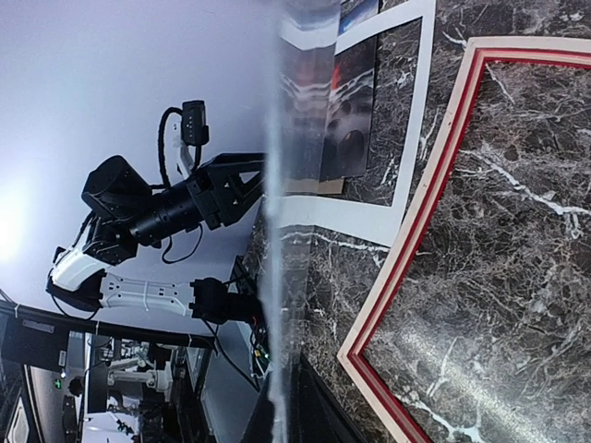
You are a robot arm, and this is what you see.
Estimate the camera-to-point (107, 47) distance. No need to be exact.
0.59 metres.

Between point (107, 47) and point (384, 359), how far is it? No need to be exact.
0.84 metres.

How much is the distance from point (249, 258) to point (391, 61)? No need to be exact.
0.56 metres.

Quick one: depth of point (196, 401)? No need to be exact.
0.98 metres.

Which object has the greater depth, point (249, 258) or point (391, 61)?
Point (249, 258).

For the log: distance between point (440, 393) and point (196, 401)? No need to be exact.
0.99 metres.

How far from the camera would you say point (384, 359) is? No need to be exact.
0.34 metres.

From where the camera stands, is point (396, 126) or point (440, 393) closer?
Point (440, 393).

